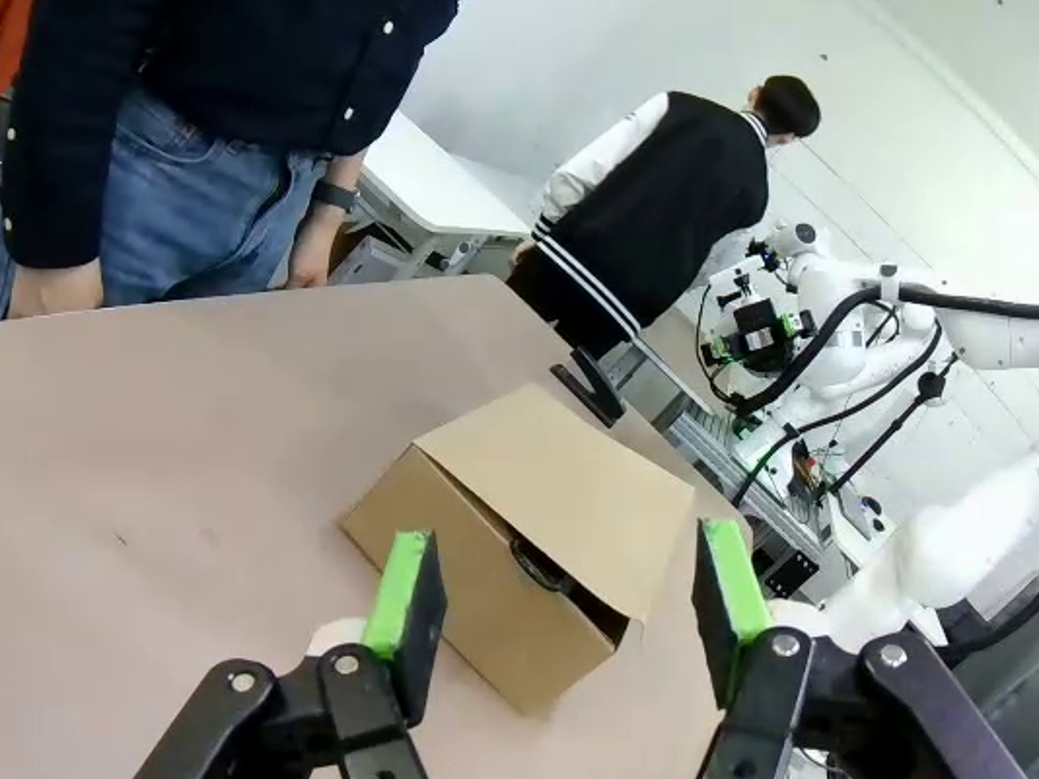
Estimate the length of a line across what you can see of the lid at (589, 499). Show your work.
True size ≈ 18.9 cm
Edge pixels: (476, 411), (668, 561)
Apparent size = √((668 − 476)² + (561 − 411)²) = 244 px
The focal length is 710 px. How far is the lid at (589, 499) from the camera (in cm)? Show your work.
Depth = focal length × true size / apparent size = 710 × 18.9 / 244 = 55.0 cm
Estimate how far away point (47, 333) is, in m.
0.386
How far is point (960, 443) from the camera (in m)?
2.990
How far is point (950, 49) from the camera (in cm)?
252.7
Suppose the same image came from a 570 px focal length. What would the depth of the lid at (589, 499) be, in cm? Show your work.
Depth = focal length × true size / apparent size = 570 × 18.9 / 244 = 44.2 cm
